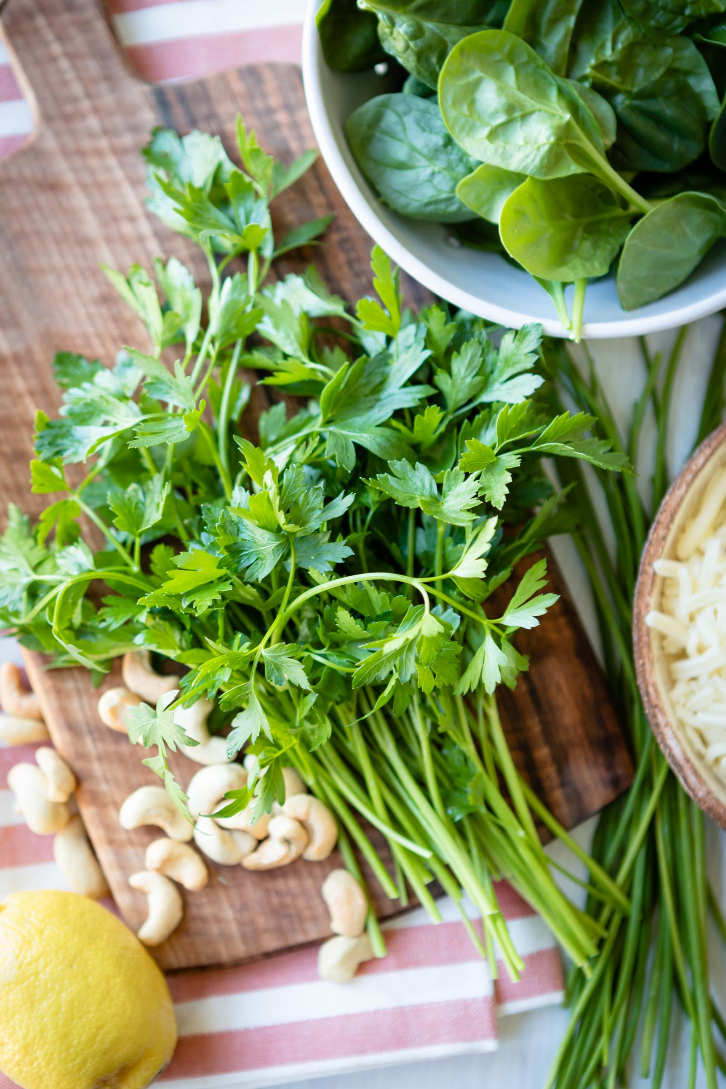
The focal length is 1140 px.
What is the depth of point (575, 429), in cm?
37.8
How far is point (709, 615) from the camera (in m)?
0.42
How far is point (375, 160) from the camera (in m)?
0.41
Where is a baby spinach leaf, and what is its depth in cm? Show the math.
Location: (515, 109)
Opposite edges: (449, 57), (606, 168)
Size in the image = √((606 − 449)² + (168 − 57)²) = 192 px
True size ≈ 6.3 cm
Distance = focal length × true size / size in the image = 1140 × 6.3 / 192 = 37.4 cm
